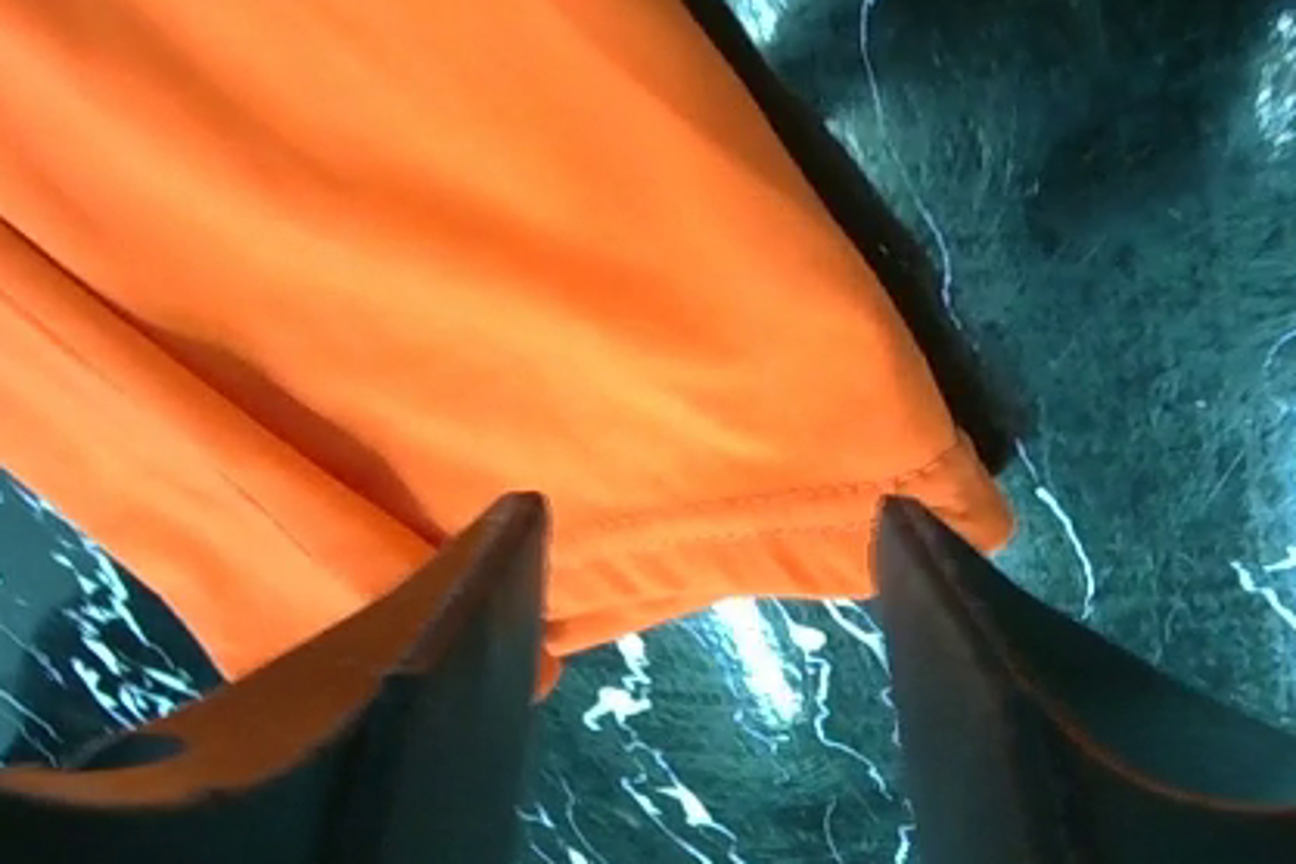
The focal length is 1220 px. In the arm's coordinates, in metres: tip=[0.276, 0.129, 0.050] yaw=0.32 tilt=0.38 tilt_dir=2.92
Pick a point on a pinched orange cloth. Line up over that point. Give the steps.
Pinched orange cloth: at (222, 110)
Where the gripper would land: (785, 351)
Offset right in the picture ≈ -0.089 m
Offset up in the picture ≈ 0.025 m
Picture right, in the arm's axes = (cos(yaw), sin(yaw)) = (cos(0.32), sin(0.32)) = (0.949, 0.315)
Picture up, in the arm's axes = (-sin(yaw), cos(yaw)) = (-0.315, 0.949)
Move = offset right × picture right + offset up × picture up = -0.089 × (0.949, 0.315) + 0.025 × (-0.315, 0.949) = (-0.092, -0.004) m
Goal = tip + move = (0.276, 0.129) + (-0.092, -0.004) = (0.184, 0.125) m
Length of the move = √((-0.092)² + (-0.004)²) = 0.092 m
Lined up already (within 0.02 m)? 0.092 ≥ 0.02, so no
